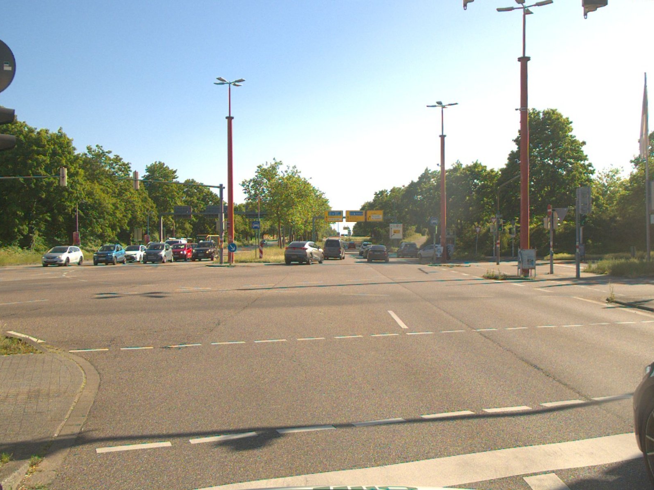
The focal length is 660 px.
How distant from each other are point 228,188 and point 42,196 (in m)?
24.1

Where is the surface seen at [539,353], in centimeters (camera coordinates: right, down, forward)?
(314, 153, 972)

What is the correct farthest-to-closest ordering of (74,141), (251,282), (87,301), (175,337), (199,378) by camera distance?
(74,141) > (251,282) > (87,301) > (175,337) > (199,378)

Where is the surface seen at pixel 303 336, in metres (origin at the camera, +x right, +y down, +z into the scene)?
(-0.39, 1.48, 11.18)

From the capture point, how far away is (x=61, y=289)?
73.6ft

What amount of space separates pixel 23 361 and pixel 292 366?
3.61 m

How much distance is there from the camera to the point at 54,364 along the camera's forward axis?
28.1 feet

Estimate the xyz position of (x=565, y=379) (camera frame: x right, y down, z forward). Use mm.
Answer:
(2809, 1514, 7769)

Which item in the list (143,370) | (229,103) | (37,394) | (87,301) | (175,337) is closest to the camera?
(37,394)

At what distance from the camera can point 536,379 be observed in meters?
7.70

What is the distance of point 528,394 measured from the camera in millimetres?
7010

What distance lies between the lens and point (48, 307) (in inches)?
620

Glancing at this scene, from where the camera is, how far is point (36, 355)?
9.24m

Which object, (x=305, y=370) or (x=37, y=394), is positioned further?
(x=305, y=370)

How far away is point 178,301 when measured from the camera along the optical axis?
1764 cm

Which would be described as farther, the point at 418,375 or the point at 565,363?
the point at 565,363

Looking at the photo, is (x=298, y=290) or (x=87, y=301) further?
(x=298, y=290)

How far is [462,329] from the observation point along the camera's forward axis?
39.7 feet

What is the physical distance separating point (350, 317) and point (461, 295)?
663 cm

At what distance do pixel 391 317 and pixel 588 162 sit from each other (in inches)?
2296

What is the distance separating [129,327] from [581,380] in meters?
8.04

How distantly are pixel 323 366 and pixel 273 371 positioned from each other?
677 millimetres

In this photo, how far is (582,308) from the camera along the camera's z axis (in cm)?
1600
